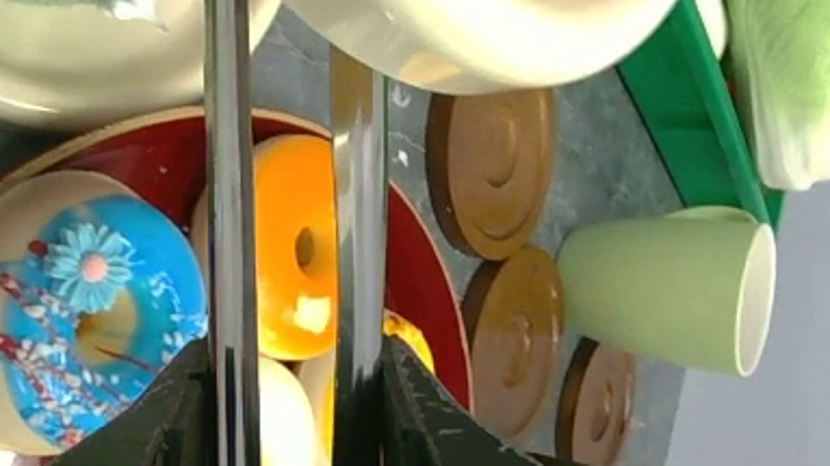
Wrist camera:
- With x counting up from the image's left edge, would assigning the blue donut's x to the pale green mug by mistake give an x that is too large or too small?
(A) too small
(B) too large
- A
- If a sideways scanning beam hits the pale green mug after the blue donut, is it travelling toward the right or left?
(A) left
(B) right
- B
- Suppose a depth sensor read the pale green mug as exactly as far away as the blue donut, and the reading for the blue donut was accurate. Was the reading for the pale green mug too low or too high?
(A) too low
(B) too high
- A
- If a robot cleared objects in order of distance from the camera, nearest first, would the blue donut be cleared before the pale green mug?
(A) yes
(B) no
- A
